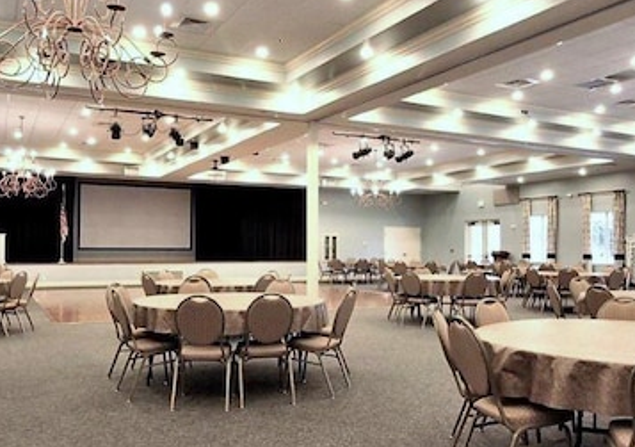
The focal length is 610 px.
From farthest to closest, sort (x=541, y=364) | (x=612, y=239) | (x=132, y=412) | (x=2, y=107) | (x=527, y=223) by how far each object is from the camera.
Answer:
1. (x=527, y=223)
2. (x=612, y=239)
3. (x=2, y=107)
4. (x=132, y=412)
5. (x=541, y=364)

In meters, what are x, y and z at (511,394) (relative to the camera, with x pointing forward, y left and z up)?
(3.43, -1.09, -0.96)

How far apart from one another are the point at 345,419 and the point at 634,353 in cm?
229

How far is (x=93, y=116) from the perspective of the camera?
13.2 metres

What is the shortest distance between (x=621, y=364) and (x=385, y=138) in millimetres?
10731

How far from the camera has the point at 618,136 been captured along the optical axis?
1440cm

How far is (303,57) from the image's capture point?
9364 mm

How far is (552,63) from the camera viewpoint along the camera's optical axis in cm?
944

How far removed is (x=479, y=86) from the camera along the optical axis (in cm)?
1096

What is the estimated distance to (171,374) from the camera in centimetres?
623

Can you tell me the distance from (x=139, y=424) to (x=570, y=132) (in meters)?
12.1

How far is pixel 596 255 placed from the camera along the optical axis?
19076 millimetres

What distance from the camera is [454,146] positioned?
1660 cm

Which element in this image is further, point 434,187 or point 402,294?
point 434,187

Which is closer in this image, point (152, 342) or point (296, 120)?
point (152, 342)

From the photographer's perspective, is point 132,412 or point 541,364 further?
point 132,412

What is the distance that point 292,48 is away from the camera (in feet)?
29.6

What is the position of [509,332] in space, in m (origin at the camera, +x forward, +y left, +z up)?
(3.96, -1.24, -0.70)

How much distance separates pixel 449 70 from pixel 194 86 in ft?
12.8

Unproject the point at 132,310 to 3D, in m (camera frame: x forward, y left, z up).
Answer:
(5.80, 1.78, -0.84)

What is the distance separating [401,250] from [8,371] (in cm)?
2214

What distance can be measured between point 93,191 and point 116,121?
9.42 m

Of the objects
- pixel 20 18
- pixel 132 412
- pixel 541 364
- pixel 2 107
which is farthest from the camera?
pixel 2 107
